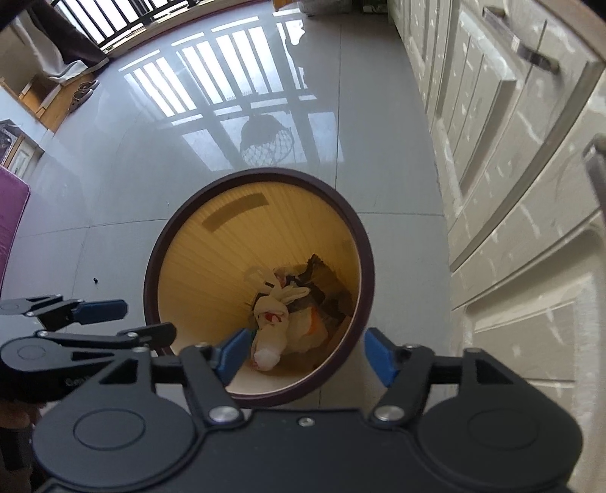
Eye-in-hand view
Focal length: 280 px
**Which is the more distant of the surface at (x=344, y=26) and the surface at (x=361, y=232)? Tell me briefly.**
The surface at (x=344, y=26), by depth.

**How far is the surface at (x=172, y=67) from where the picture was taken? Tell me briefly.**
I'd estimate 96.5 cm.

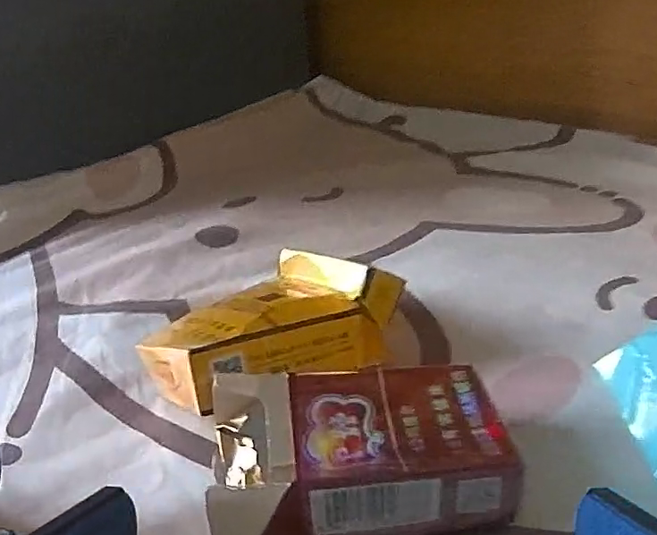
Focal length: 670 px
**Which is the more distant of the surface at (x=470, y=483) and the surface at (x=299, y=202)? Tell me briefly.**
The surface at (x=299, y=202), by depth.

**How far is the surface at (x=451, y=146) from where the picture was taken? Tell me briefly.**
I'd estimate 49.8 cm.

